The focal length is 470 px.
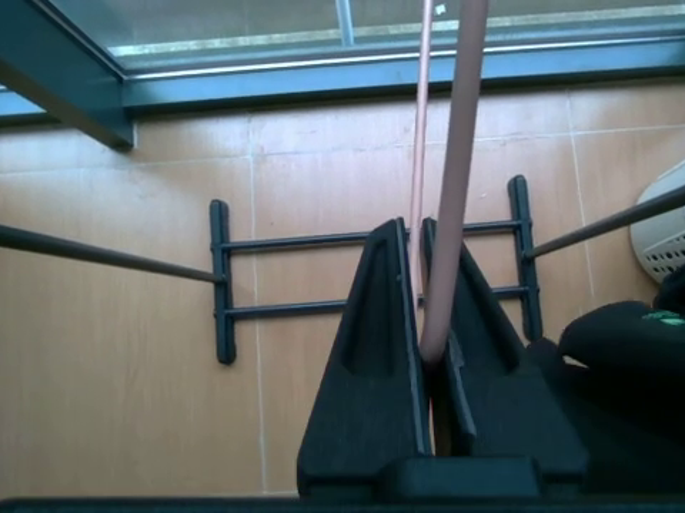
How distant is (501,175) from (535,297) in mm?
311

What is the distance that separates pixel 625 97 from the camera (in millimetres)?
1132

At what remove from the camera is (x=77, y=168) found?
1.246 m

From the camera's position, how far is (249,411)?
1.136 meters

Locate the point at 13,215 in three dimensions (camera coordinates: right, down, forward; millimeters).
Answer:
(-840, -104, 1249)

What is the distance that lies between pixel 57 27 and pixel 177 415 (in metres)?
0.880

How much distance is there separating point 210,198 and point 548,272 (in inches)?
33.96

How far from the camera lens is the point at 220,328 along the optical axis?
1.132 m

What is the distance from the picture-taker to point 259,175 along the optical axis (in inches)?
47.10

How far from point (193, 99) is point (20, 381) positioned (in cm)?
81.4

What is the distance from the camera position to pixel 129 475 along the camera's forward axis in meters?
1.147

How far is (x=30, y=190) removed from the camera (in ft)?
4.108

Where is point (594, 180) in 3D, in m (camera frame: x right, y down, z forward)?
(0.631, -0.192, 1.117)

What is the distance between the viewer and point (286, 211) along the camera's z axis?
117.8cm

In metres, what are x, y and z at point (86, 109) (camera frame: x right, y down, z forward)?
(-0.556, -0.322, 1.053)

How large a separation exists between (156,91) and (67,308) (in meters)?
0.583

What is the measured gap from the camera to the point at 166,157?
1226 millimetres

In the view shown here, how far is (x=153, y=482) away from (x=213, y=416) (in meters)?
0.209
